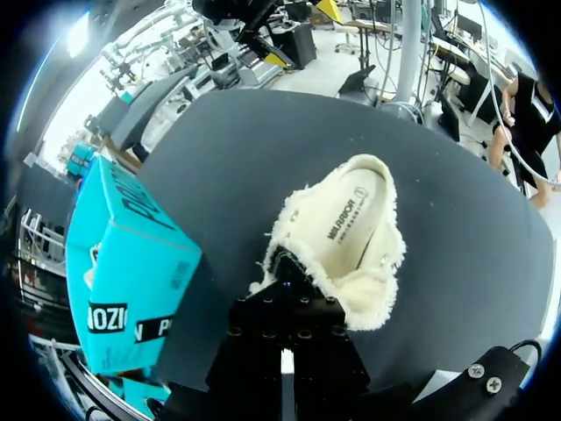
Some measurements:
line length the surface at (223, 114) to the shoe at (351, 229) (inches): 15.5
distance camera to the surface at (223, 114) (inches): 14.9
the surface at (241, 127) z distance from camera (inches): 13.3
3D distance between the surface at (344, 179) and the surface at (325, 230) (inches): 2.5
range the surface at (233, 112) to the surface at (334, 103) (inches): 9.0
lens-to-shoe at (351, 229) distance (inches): 7.6
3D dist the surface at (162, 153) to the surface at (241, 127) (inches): 10.2
